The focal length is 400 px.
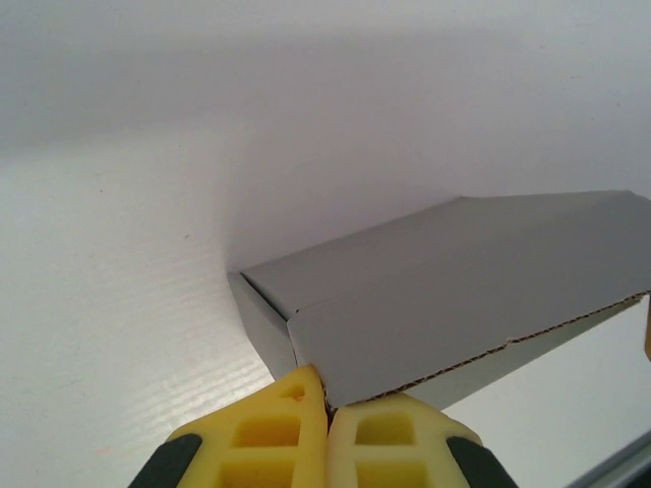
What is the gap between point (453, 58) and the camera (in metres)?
0.234

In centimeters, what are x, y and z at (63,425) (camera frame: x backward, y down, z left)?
(-18.3, 8.4, 12.0)

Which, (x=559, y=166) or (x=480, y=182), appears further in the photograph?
(x=559, y=166)

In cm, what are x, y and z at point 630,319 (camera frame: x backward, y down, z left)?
(-33.5, 6.4, -26.2)

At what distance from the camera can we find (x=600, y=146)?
293 millimetres

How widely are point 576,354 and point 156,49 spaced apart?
35.5 centimetres

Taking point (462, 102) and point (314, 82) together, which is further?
point (462, 102)

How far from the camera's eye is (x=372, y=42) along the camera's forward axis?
214 millimetres

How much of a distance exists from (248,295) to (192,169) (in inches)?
2.68

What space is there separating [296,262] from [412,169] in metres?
0.093

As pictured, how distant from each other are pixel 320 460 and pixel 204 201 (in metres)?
0.151

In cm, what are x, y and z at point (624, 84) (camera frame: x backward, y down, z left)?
(-29.3, -11.8, -22.4)

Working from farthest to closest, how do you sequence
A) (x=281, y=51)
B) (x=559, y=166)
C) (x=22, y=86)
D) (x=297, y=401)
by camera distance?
(x=559, y=166)
(x=281, y=51)
(x=22, y=86)
(x=297, y=401)

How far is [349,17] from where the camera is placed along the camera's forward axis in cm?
20.7

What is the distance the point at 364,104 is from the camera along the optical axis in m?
0.217

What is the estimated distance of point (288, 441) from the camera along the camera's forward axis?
0.251 feet

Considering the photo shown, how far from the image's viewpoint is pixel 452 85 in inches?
9.32

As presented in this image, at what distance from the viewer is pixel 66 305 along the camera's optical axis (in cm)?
17.7

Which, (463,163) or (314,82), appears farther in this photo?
(463,163)

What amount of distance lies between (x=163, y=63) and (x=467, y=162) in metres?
0.180

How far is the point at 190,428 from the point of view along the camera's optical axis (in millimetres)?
71

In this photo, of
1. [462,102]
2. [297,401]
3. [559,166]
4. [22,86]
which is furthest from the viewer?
[559,166]

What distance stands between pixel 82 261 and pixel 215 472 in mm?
151
